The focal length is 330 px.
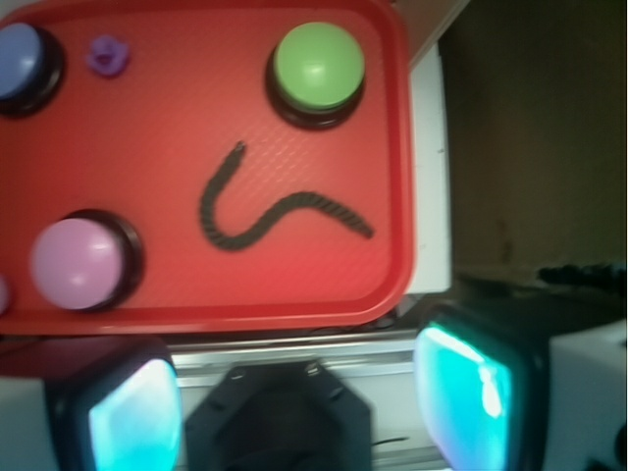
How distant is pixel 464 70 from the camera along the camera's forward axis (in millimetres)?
294

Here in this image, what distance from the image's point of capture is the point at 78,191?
10.49 inches

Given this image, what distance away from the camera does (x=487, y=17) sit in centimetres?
27.2

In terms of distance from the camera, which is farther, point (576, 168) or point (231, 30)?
point (231, 30)

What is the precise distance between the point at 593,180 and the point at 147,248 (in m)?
0.35

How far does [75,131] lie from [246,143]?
0.15 m

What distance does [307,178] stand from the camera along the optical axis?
28.4cm

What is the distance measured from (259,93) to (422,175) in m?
0.16

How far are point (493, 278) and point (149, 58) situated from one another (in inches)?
14.77

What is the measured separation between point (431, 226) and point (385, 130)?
0.318 feet

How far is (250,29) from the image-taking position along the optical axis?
28.2 cm

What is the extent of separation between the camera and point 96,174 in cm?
26.8

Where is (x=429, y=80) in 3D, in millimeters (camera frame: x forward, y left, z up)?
(297, -124, 150)

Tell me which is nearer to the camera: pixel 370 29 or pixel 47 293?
pixel 47 293

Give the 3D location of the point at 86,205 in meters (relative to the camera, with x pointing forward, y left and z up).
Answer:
(0.267, 0.180, 0.029)

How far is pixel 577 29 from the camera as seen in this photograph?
0.20m

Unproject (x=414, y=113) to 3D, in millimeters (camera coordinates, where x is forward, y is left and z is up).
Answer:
(296, -108, 118)

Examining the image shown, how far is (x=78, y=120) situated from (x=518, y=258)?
0.41 m

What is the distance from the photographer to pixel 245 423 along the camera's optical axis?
22.7cm

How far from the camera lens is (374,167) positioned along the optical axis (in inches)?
11.42
